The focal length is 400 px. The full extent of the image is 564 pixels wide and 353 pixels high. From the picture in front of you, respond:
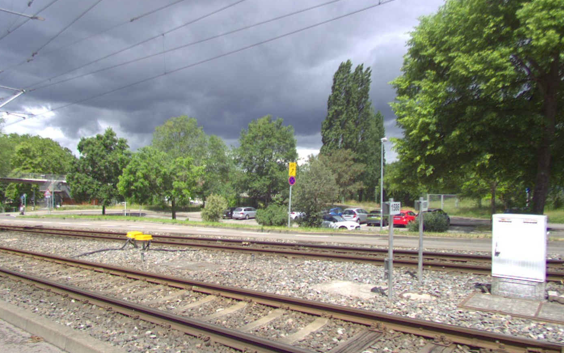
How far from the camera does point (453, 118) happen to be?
16.9 m

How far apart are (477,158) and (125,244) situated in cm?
1239

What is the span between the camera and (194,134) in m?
65.4

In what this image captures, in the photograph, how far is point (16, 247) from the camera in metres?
12.7

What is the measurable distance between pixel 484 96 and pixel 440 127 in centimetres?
170

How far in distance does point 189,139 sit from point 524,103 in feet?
178

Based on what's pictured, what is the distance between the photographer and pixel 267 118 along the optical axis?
54.5 meters

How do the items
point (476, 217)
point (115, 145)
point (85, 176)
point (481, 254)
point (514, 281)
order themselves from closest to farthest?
point (514, 281) < point (481, 254) < point (476, 217) < point (85, 176) < point (115, 145)

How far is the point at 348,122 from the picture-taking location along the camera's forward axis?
203 feet

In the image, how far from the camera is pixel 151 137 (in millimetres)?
64557

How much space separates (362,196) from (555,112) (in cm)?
6078

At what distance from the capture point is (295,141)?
54.6 m

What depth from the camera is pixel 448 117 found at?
16.3 metres

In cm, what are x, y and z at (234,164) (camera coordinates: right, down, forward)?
(-676, -166, 5637)

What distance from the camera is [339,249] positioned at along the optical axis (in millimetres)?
10794

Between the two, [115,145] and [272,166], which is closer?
[272,166]

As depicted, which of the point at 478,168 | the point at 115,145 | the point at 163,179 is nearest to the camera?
the point at 478,168

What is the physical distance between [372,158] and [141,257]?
227 ft

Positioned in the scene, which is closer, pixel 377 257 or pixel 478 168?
pixel 377 257

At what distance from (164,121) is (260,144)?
1996 centimetres

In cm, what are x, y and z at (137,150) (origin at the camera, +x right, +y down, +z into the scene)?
(-1480, -259, 4005)

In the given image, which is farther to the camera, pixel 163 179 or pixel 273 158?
pixel 273 158

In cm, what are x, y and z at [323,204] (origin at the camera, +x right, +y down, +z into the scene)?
(275, 186, 2780)
